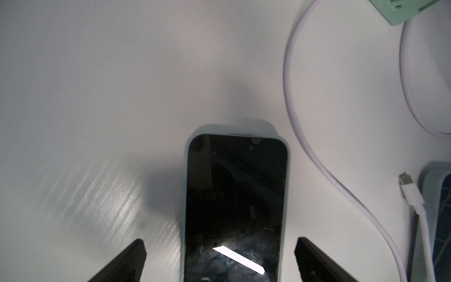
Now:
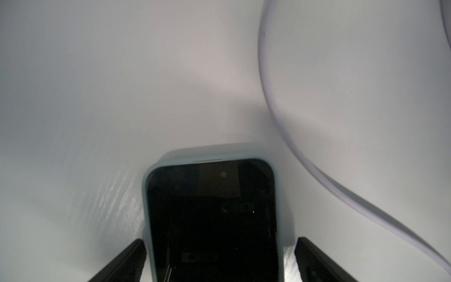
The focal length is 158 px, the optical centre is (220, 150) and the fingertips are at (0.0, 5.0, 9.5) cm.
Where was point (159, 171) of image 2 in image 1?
[201, 138]
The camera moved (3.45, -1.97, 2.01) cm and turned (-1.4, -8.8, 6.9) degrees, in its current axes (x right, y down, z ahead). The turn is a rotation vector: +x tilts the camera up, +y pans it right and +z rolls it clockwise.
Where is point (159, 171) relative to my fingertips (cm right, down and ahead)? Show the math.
Same point in image 1: (201, 138)
Lens distortion: small
With the camera's turn undone = (201, 138) rotated by (1.4, 8.8, -6.9) degrees = (224, 135)
Shift in x = 224 - 159 = 65 px
Pixels from centre = 224 - 220 = 4 px
Depth = (focal length * move right - pixels from centre * move ahead) / shift = (158 * 3.45 - 4 * 2.01) / 65 = (545.1 - 8.04) / 65 = 537.06 / 65 = 8.3 cm
Right of the camera = (x - centre x) * depth / focal length = (159 - 220) * 8.3 / 158 = -3.2 cm
Down from the camera = (y - centre y) * depth / focal length = (171 - 150) * 8.3 / 158 = 1.1 cm
Offset = (right, down, depth) - fingertips = (-3.2, 1.1, 8.3) - (0.0, 5.0, 9.5) = (-3.2, -3.9, -1.2) cm
Is that point where the fingertips would close? no
